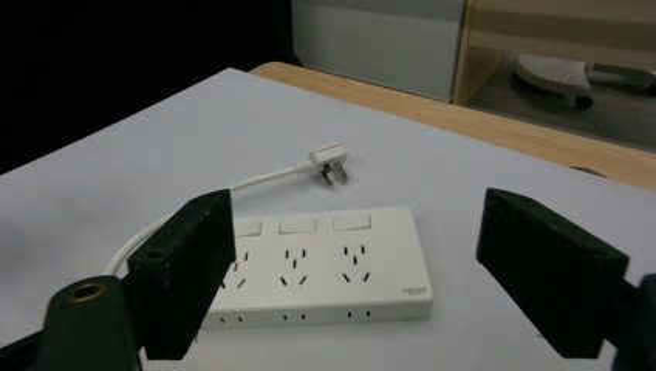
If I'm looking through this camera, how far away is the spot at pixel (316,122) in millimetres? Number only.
433
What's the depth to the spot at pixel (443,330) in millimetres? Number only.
223
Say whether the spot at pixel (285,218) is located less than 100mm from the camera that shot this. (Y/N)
N
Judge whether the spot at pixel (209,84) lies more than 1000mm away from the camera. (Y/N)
N
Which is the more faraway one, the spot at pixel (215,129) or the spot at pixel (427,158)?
spot at pixel (215,129)
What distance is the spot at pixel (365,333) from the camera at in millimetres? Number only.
226
